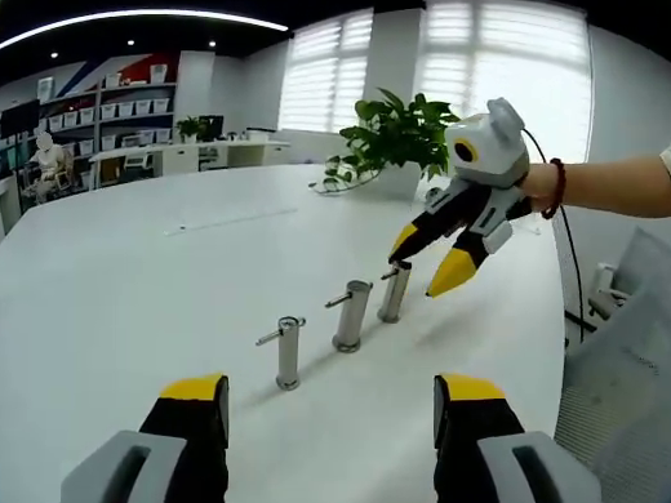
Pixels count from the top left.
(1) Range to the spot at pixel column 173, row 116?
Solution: 3.765 metres
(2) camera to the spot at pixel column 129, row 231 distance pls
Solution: 0.397 metres
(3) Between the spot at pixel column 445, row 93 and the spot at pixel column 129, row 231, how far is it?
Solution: 2.649 metres
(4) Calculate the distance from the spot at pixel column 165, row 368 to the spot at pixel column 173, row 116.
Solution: 5.131 metres
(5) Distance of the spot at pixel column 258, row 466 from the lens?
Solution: 0.125 metres
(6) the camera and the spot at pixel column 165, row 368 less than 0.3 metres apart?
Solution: yes
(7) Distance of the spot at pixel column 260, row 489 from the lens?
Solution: 0.110 metres
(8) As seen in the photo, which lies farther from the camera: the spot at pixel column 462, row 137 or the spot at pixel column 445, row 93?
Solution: the spot at pixel column 445, row 93
